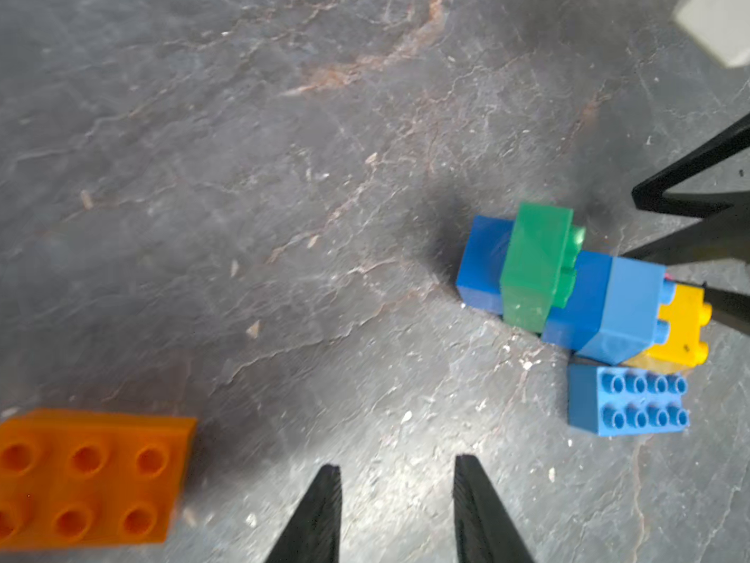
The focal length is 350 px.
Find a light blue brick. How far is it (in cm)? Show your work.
Pixel: (623, 401)
Endpoints: (568, 399), (681, 399)
Span in the image = 681 - 568 = 113 px
True span ~ 6.4 cm
Depth = focal length * true span / span in the image = 350 * 6.4 / 113 = 19.8 cm
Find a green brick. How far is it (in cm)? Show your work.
Pixel: (538, 273)
Endpoints: (505, 259), (575, 276)
Span in the image = sqrt((575 - 505)**2 + (276 - 259)**2) = 72 px
True span ~ 2.9 cm
Depth = focal length * true span / span in the image = 350 * 2.9 / 72 = 14.1 cm
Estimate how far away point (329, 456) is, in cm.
14.7
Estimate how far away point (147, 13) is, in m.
0.140
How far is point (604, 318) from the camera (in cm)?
14.2
